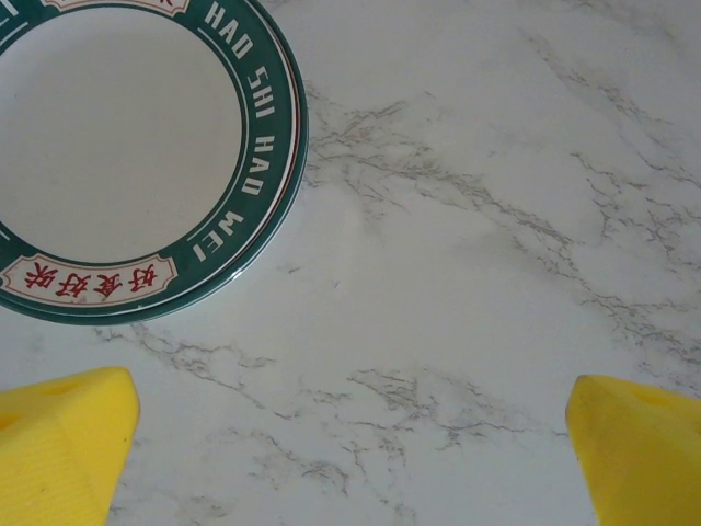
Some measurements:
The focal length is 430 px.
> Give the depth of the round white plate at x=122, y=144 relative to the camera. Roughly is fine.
About 22 cm
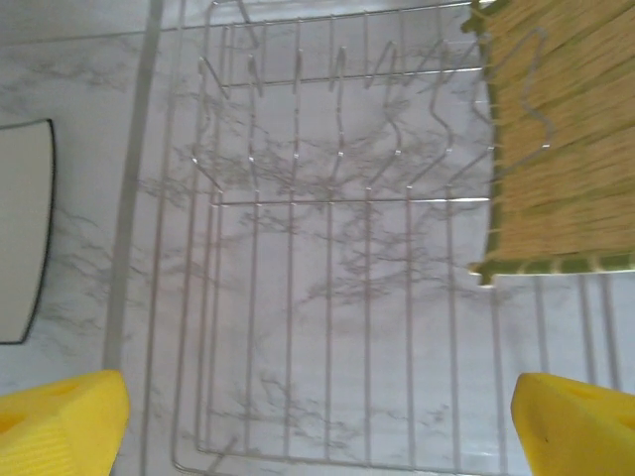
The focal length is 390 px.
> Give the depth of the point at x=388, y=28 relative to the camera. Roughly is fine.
About 35 cm
